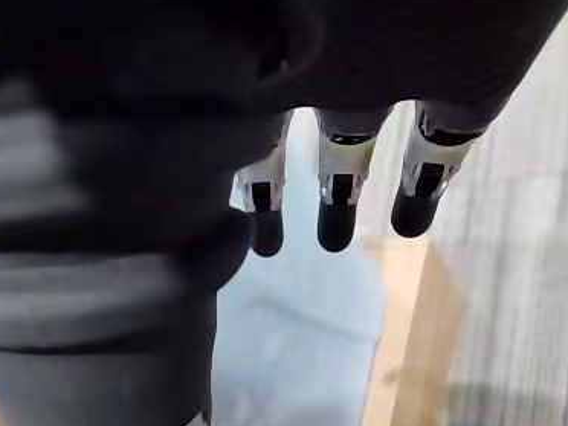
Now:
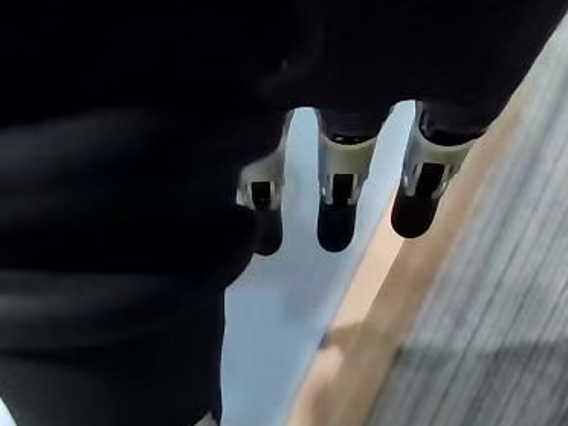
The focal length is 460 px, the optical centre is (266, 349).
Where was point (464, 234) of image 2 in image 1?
[450, 414]
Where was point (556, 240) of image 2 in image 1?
[537, 410]
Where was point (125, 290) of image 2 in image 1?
on the gripper
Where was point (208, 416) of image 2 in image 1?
on the gripper
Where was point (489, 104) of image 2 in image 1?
on the gripper
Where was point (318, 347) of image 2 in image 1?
out of view
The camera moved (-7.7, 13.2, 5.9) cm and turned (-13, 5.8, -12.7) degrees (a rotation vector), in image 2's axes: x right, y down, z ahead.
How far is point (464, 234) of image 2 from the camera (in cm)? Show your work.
In image 1: (450, 414)
Lens distortion: small
Without the rotation = (450, 414) rotated by (13, -5.8, 12.7) degrees = (389, 342)
Disparity in y = 342 - 234 = 108 px
Pixels from centre = 342 - 349 = -7 px
Depth = (focal length * move down - pixels from centre * move ahead) / disparity = (460 * 13.2 - (-7) * 5.9) / 108 = (6072 - (-41.3)) / 108 = 6113.3 / 108 = 56.6 cm
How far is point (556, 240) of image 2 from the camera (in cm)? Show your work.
In image 1: (537, 410)
Lens distortion: small
Without the rotation = (537, 410) rotated by (13, -5.8, 12.7) degrees = (467, 355)
Disparity in y = 355 - 240 = 115 px
Pixels from centre = 355 - 349 = 6 px
Depth = (focal length * move down - pixels from centre * move ahead) / disparity = (460 * 13.2 - 6 * 5.9) / 115 = (6072 - 35.4) / 115 = 6036.6 / 115 = 52.5 cm
